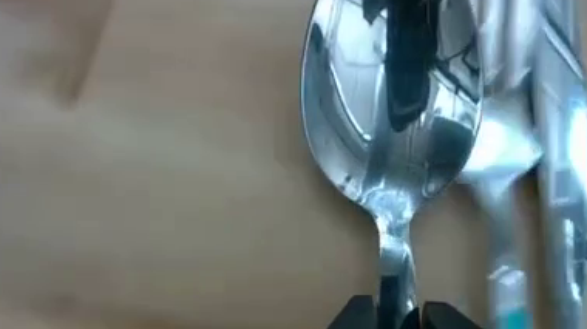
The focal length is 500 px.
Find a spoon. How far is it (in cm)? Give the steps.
Pixel: (390, 81)
Edges: (309, 145), (471, 145)
Apparent span = 471 − 309 = 162 px
Actual span ≈ 3.4 cm
Distance = focal length × actual span ÷ apparent span = 500 × 3.4 ÷ 162 = 10.5 cm
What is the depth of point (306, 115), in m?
0.105
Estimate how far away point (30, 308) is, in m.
0.102
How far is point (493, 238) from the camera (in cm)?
11.3
